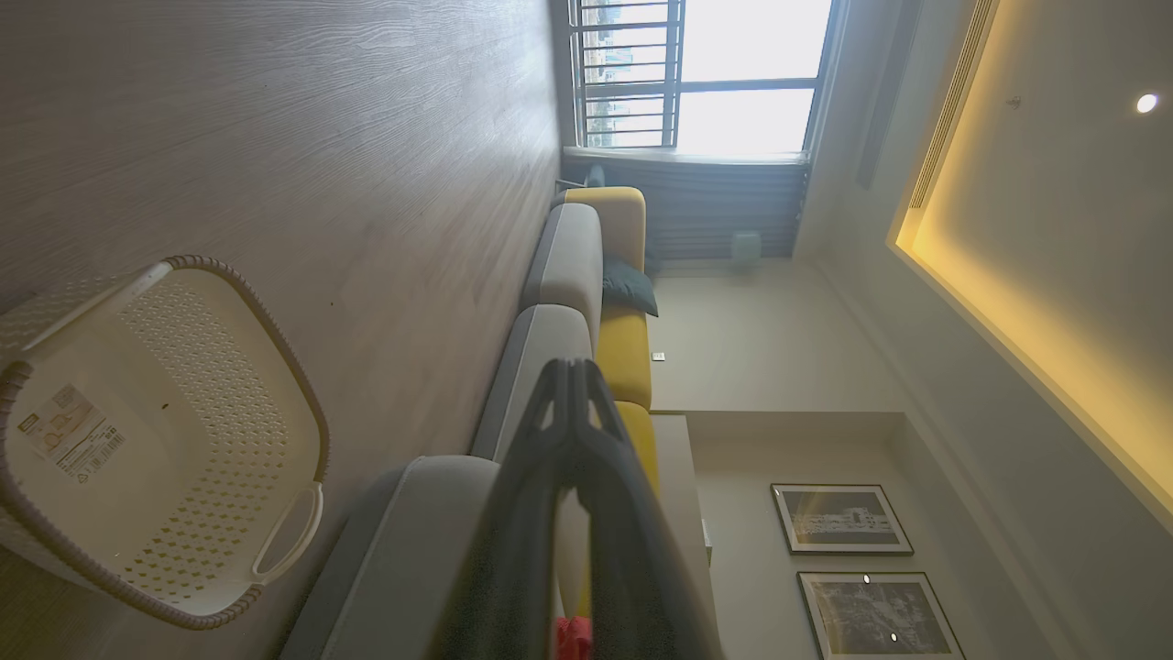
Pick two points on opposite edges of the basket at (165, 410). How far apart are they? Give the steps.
Real size ≈ 28.4 cm
Endpoints: (165, 259), (165, 621)
Size in pixels = 621 − 259 = 362 px
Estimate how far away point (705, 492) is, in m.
2.369
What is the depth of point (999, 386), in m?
2.110
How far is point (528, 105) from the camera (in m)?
2.320
